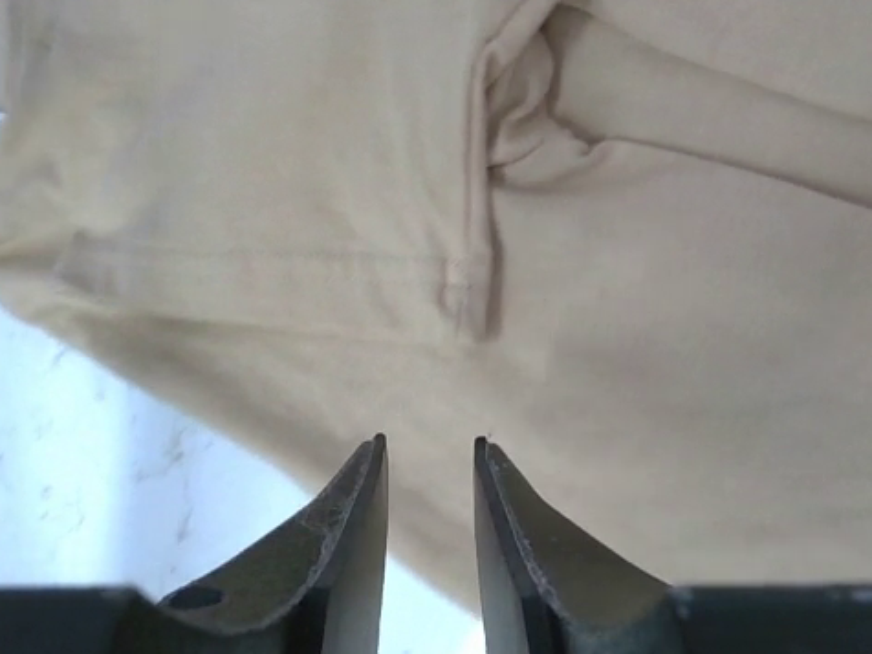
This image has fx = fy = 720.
Project the fingertip-to-tan cloth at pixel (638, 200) vector onto the approach axis: how long is it?
(1) 5.6 cm
(2) 10.9 cm
Answer:
1
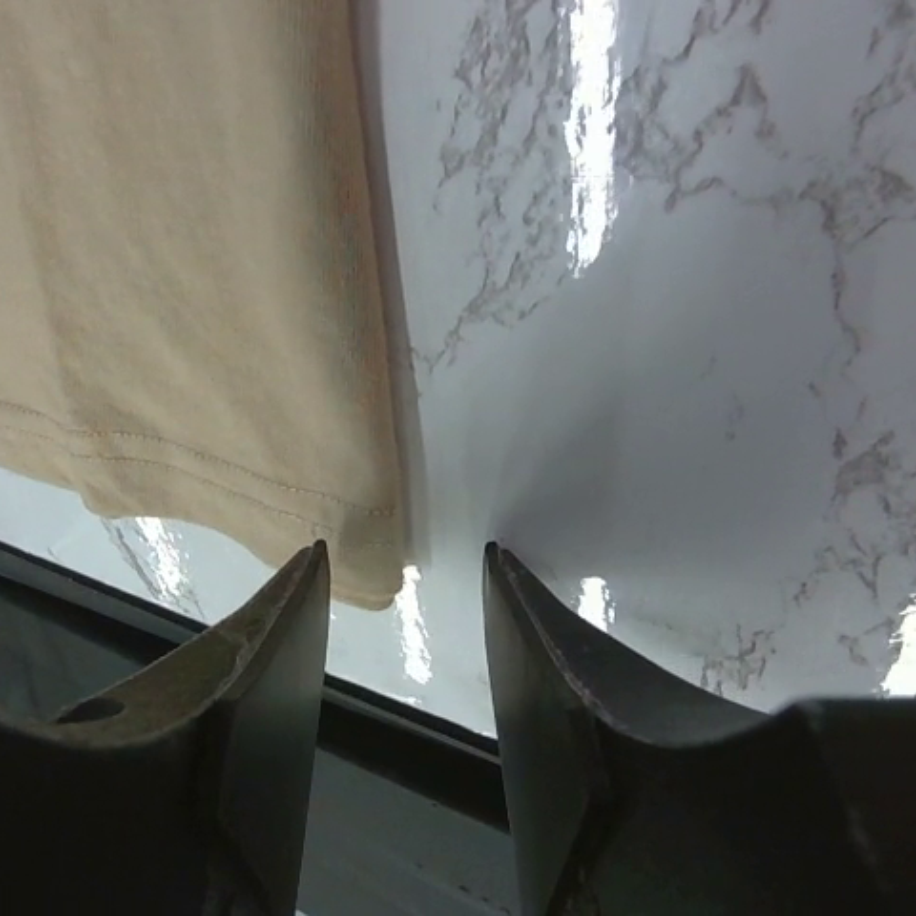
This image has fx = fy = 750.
Project the fingertip-to-tan cloth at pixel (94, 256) vector onto the approach axis: how long is it?
(1) 6.2 cm
(2) 9.6 cm
(3) 15.0 cm
Answer:
1
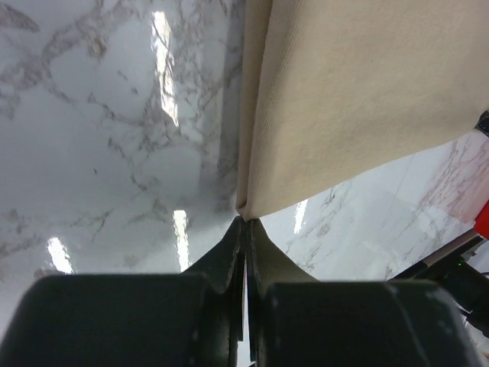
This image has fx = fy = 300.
Project the fingertip-to-tan cloth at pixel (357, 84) vector onto the approach axis: how long is it?
(1) 3.9 cm
(2) 7.8 cm
Answer:
1
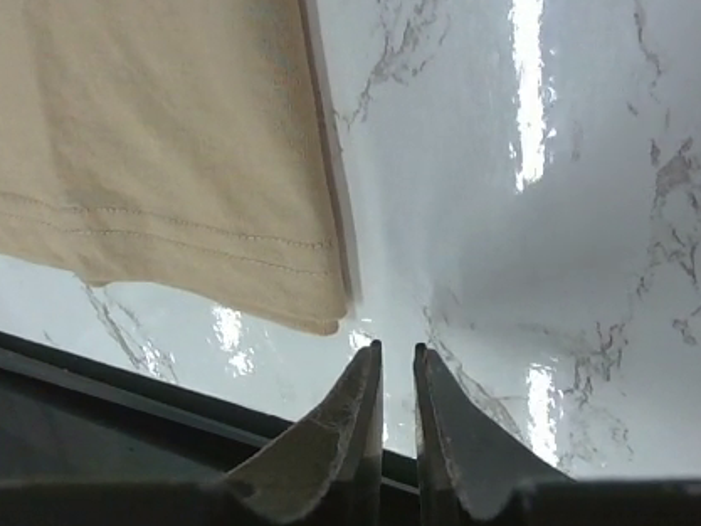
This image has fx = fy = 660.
Project the fingertip-to-tan cloth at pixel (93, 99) vector onto the approach axis: how long is it?
(1) 4.1 cm
(2) 8.0 cm
Answer:
2
